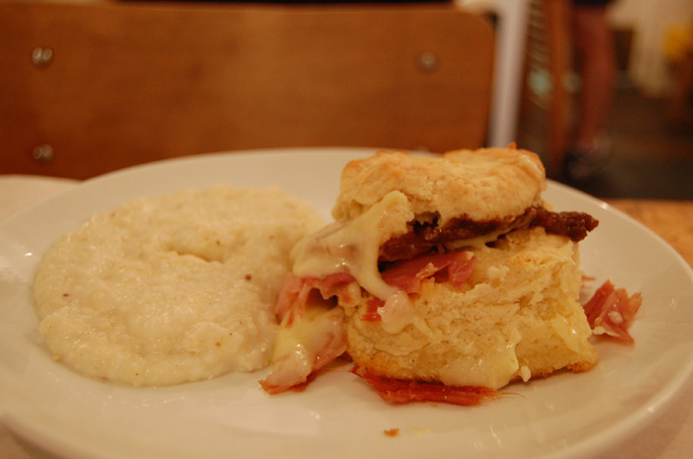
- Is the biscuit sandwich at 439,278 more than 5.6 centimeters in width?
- Yes.
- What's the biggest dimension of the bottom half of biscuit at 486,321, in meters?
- 0.071 meters.
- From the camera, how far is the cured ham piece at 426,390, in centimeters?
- 24.1 centimeters.
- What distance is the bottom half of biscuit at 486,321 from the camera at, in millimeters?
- 246 millimeters.
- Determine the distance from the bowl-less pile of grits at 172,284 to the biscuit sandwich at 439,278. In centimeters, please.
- 8.8 centimeters.
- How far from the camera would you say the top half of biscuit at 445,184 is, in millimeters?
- 251 millimeters.
